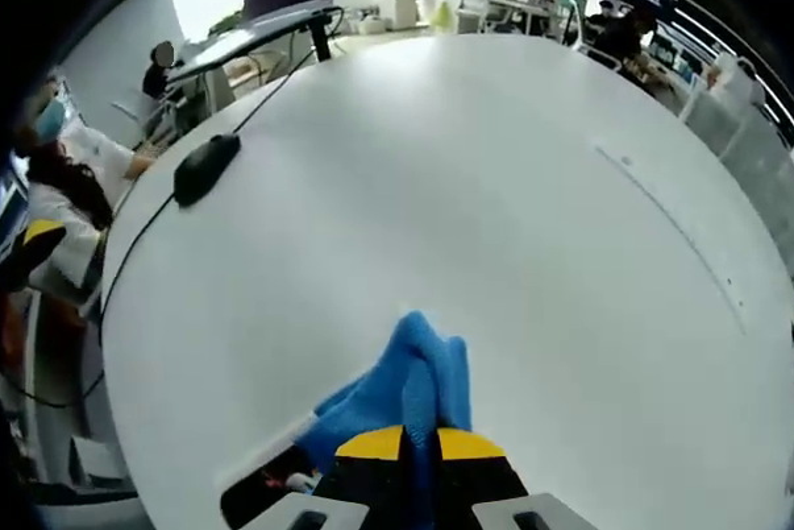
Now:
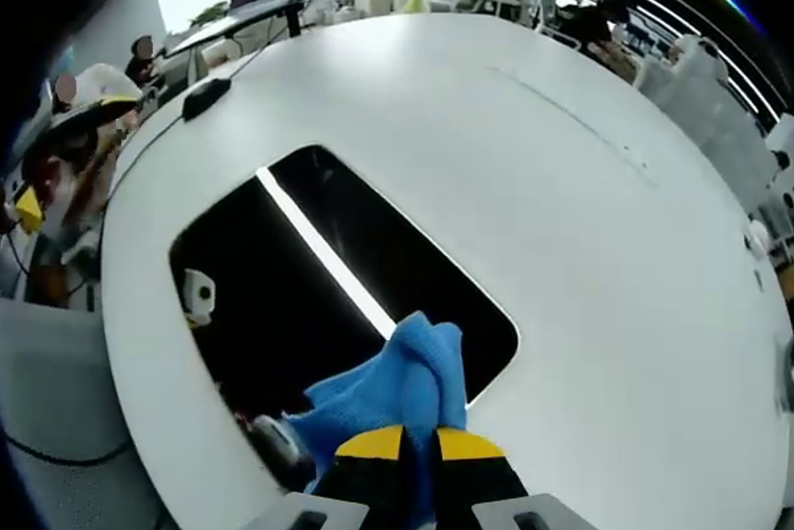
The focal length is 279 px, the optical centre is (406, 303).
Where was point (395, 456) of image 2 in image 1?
on the gripper
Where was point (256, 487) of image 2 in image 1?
out of view
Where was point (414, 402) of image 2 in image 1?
moved
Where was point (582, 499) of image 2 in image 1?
out of view
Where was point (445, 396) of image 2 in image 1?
moved
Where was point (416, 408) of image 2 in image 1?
moved
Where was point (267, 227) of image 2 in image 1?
hidden
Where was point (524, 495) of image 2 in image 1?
on the gripper
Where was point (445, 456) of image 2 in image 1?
on the gripper
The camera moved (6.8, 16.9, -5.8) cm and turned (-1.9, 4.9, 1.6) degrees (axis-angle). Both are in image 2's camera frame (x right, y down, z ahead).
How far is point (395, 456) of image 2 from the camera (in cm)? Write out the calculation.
Match in image 1: it moves with the camera, so can't triangulate
Depth by eye ≈ 8.0 cm
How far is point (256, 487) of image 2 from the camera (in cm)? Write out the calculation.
Match in image 1: out of view, so can't triangulate
Depth by eye ≈ 11.7 cm
